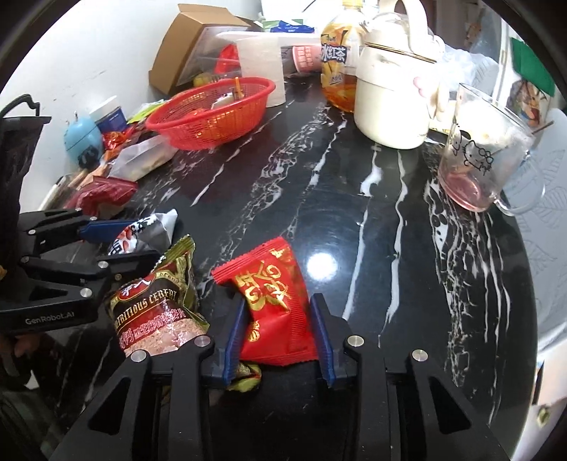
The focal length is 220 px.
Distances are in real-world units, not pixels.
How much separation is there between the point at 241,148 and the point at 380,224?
17.8 centimetres

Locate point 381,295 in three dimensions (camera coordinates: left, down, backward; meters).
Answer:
(-0.066, 0.034, -0.126)

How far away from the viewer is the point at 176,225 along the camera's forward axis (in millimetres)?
179

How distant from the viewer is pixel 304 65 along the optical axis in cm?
41.6

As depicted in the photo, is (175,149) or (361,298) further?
(175,149)

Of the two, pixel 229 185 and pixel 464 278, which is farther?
pixel 229 185

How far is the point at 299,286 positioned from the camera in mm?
120

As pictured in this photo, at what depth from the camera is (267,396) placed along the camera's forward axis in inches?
3.91

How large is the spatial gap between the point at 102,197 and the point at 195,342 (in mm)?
198

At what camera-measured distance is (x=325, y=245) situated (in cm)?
15.2

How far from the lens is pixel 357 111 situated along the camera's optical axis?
8.50 inches

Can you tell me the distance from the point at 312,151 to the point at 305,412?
9.11 inches

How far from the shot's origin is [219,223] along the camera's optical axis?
174 millimetres

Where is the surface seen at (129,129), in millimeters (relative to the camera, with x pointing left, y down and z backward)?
(296, -223, -312)

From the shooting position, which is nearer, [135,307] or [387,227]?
[135,307]

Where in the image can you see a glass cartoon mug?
[486,160]

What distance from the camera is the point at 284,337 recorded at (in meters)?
0.101

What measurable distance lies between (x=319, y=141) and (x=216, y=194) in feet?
0.437

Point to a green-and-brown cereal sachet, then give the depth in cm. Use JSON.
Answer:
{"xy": [160, 305], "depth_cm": 9.3}
